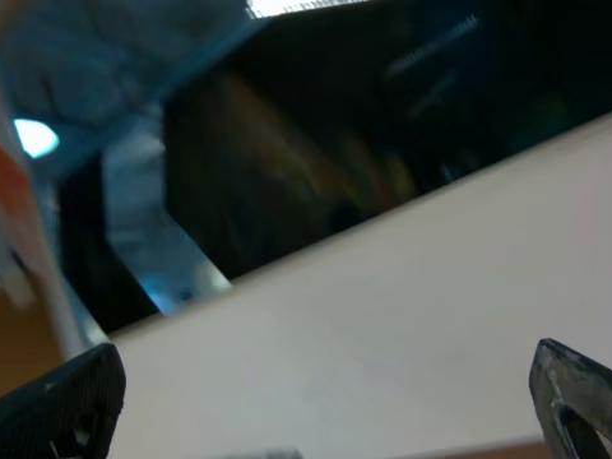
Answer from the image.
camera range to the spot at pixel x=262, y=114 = 79.7 cm.
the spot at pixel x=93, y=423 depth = 8.6 cm.
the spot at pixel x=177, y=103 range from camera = 89.0 cm.
